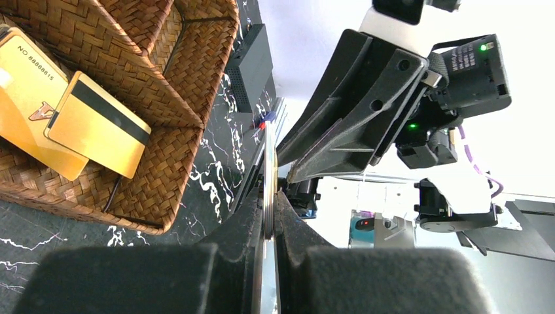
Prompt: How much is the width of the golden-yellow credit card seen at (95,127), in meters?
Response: 0.053 meters

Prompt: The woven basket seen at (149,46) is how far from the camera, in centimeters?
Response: 19.9 centimeters

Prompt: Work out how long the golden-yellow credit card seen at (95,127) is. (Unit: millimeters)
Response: 83 millimeters

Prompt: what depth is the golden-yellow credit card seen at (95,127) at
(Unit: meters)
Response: 0.218 meters

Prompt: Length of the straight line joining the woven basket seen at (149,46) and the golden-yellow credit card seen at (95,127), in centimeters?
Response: 7.7 centimeters

